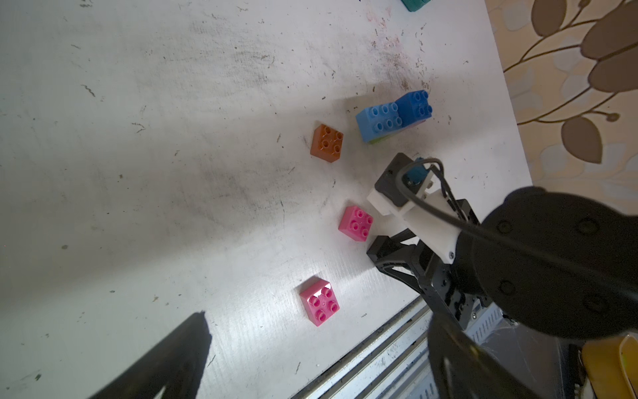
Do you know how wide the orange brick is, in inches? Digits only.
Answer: 1.4
